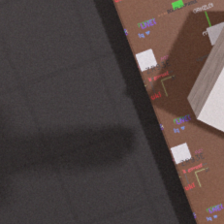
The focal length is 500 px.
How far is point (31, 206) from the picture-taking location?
298 millimetres

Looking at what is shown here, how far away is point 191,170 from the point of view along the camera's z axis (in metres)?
0.26

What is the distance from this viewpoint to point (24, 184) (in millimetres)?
296

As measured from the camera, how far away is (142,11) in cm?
24.5

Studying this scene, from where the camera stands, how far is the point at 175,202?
0.960 feet

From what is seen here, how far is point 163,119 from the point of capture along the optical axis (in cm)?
25.5
